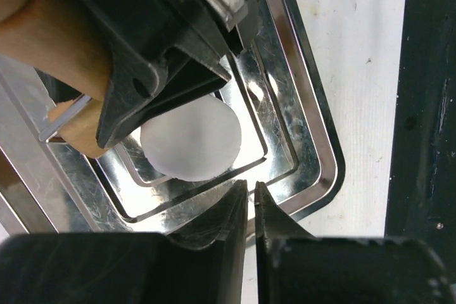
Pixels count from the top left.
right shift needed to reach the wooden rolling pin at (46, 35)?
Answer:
no
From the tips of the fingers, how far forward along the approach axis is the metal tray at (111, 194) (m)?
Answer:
around 0.029 metres
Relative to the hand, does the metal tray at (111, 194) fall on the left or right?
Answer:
left
